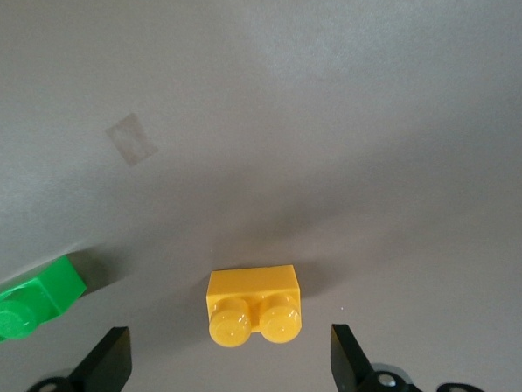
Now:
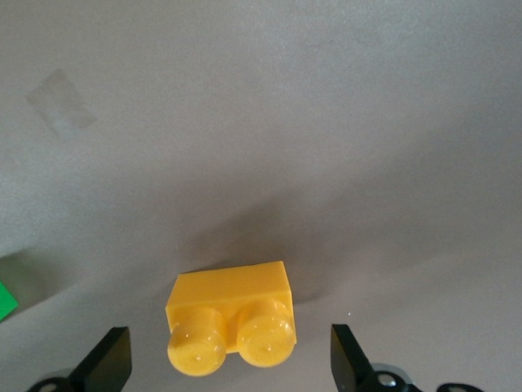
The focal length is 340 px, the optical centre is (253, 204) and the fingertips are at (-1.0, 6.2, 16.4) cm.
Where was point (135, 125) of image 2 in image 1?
[185, 152]
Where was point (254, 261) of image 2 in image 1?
[271, 262]
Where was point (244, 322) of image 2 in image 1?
[265, 310]
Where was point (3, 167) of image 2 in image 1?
[85, 183]
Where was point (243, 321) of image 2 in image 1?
[263, 309]
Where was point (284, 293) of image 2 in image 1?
[294, 290]
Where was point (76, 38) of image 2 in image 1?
[145, 91]
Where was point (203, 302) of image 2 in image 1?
[233, 293]
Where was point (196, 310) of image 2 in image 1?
[228, 299]
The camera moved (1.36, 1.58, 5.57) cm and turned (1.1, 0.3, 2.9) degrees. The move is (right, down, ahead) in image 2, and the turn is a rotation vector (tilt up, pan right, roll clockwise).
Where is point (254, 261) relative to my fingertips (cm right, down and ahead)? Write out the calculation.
Same point in image 1: (271, 262)
Lens distortion: small
Corrected for the turn = (271, 262) rotated by (-1.1, -0.3, -2.9) degrees = (272, 268)
Shift in x = 272 - 254 = 18 px
Pixels from centre = 272 - 253 = 19 px
Depth = (focal length · move right - pixels from centre · move ahead) / shift = (340 · 1.36 - 19 · 5.57) / 18 = (462.4 - 105.83) / 18 = 356.57 / 18 = 19.8 cm
Right of the camera = (x - centre x) · depth / focal length = (254 - 253) · 19.8 / 340 = 0.1 cm
Down from the camera = (y - centre y) · depth / focal length = (261 - 204) · 19.8 / 340 = 3.3 cm
Offset = (right, down, depth) - fingertips = (0.1, 3.3, 19.8) - (-1.0, 6.2, 16.4) = (1.1, -2.9, 3.4) cm
If I closed now, would that point be between the fingertips? no
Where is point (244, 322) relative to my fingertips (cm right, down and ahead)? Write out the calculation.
Same point in image 1: (265, 310)
Lens distortion: small
Corrected for the turn = (265, 310) rotated by (-1.1, -0.3, -2.9) degrees = (269, 316)
Shift in x = 269 - 244 = 25 px
Pixels from centre = 269 - 253 = 16 px
Depth = (focal length · move right - pixels from centre · move ahead) / shift = (340 · 1.36 - 16 · 5.57) / 25 = (462.4 - 89.12) / 25 = 373.28 / 25 = 14.9 cm
Right of the camera = (x - centre x) · depth / focal length = (244 - 253) · 14.9 / 340 = -0.4 cm
Down from the camera = (y - centre y) · depth / focal length = (322 - 204) · 14.9 / 340 = 5.2 cm
Offset = (right, down, depth) - fingertips = (-0.4, 5.2, 14.9) - (-1.0, 6.2, 16.4) = (0.6, -1.0, -1.5) cm
If I closed now, would that point be between the fingertips? maybe
